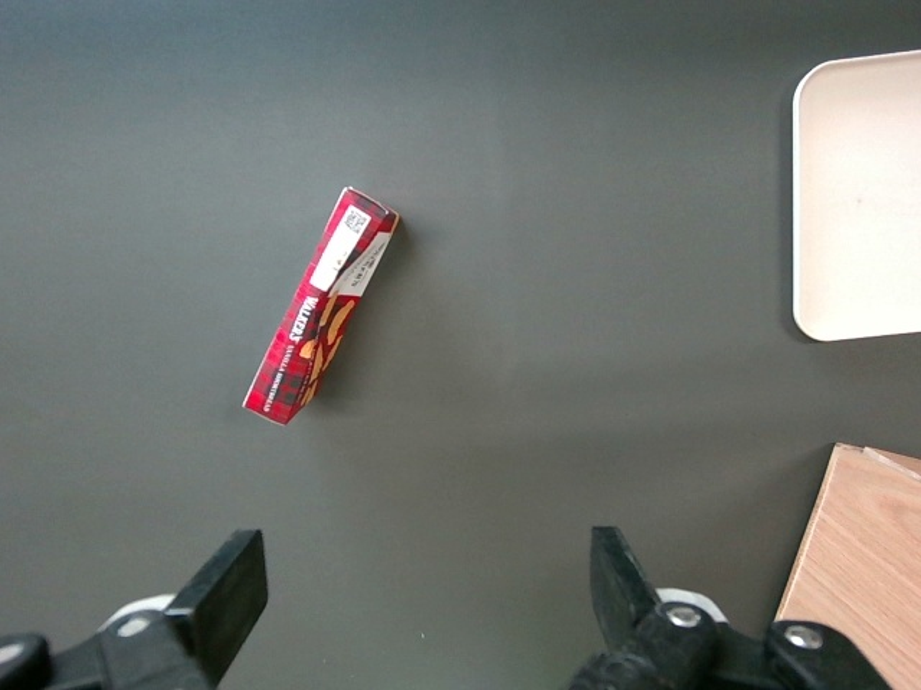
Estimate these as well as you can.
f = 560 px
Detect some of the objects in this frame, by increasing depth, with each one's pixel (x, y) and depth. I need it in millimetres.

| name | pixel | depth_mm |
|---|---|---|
| red Walkers cookie box | [356, 236] | 452 |
| white plastic tray | [856, 122] | 534 |

